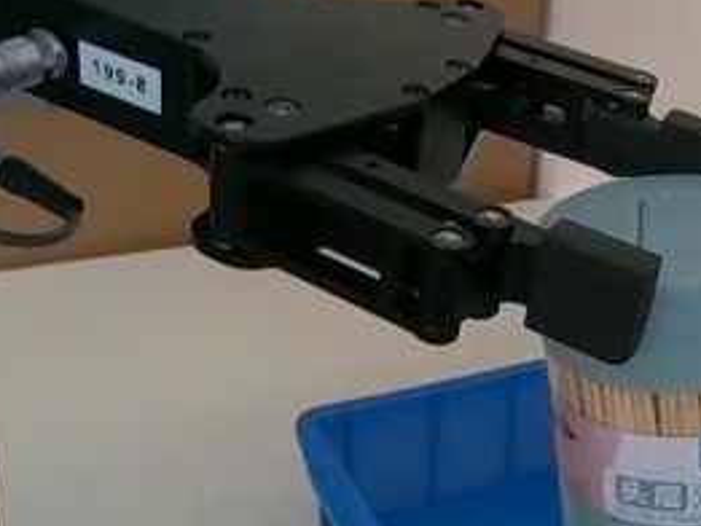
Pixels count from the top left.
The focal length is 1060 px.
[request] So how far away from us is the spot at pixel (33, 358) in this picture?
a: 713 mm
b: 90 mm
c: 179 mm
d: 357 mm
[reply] a
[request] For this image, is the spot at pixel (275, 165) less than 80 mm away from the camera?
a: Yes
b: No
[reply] b
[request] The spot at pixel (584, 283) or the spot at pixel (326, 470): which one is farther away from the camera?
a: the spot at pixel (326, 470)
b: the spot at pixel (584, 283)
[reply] a
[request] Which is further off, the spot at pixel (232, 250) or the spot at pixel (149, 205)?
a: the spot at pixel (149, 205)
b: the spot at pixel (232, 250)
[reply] a
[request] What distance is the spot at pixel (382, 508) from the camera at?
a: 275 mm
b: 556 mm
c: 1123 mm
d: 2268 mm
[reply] b
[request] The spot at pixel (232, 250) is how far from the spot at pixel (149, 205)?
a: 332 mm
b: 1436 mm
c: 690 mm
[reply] c
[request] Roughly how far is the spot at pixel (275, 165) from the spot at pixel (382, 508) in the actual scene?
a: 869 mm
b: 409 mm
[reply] b
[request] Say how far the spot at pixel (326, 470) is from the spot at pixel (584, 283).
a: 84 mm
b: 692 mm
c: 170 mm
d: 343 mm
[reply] d
